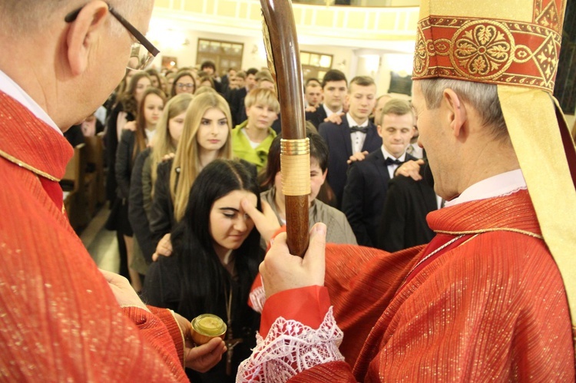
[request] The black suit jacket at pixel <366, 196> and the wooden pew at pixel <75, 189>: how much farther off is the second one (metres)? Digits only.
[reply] 0.91
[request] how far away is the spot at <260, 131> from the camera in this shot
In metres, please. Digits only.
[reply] 3.04
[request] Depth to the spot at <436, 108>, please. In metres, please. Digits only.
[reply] 1.21
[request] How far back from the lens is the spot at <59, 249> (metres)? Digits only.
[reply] 0.82
